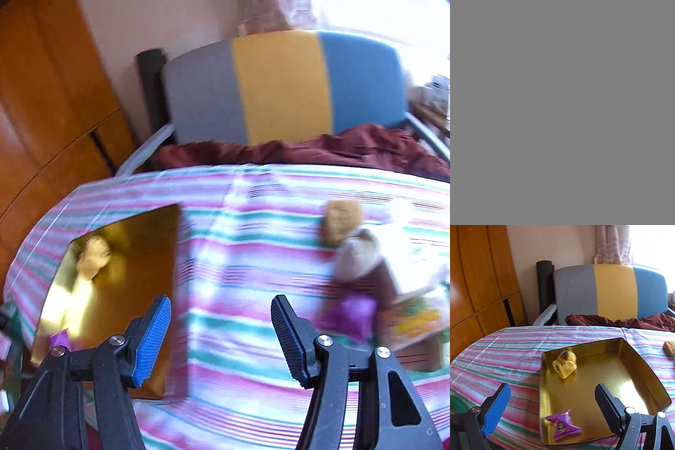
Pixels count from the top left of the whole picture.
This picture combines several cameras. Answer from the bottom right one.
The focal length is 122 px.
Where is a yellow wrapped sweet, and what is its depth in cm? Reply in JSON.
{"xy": [565, 365], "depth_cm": 33.1}
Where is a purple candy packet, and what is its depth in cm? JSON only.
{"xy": [563, 425], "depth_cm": 19.4}
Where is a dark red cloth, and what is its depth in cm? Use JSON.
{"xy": [622, 322], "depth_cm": 53.4}
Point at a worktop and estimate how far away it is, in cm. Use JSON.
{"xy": [505, 355], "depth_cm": 50.1}
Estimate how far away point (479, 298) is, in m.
0.785
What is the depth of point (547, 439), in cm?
19.3
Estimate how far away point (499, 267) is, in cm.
93.7
